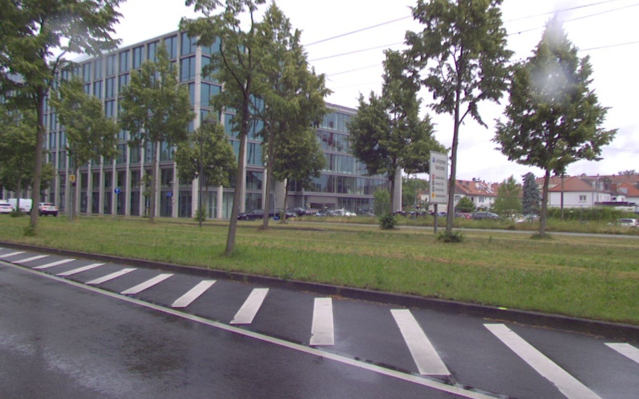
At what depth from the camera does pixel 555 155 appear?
92.0 ft

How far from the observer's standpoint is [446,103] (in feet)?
71.7

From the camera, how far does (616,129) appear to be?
90.3 feet

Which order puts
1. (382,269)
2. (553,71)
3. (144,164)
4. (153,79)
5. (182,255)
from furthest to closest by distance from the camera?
(144,164) > (153,79) > (553,71) > (182,255) > (382,269)

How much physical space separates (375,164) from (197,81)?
131ft

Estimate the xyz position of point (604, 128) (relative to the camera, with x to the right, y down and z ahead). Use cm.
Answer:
(1589, -383, 2864)

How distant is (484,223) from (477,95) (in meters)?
23.3

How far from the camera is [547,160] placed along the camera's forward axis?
27.9m

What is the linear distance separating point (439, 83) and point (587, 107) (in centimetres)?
1054

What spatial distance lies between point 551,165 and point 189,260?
74.3 feet

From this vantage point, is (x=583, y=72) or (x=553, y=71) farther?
(x=583, y=72)

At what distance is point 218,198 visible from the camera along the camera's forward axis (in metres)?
70.0

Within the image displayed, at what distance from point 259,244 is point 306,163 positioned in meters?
25.9

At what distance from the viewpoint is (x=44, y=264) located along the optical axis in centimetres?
1163

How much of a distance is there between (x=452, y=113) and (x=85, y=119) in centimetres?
2743

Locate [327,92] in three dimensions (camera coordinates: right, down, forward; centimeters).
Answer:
(41, -526, 2631)

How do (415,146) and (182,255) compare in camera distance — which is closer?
(182,255)

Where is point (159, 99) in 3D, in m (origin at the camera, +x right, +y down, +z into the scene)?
(-9.50, -5.84, 31.12)

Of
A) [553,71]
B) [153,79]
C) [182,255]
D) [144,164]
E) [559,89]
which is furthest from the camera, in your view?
[144,164]

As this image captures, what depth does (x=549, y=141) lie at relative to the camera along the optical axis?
29296 mm

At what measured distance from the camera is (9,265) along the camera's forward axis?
11170 mm

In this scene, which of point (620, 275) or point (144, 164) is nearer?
point (620, 275)

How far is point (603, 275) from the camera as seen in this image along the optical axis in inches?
386
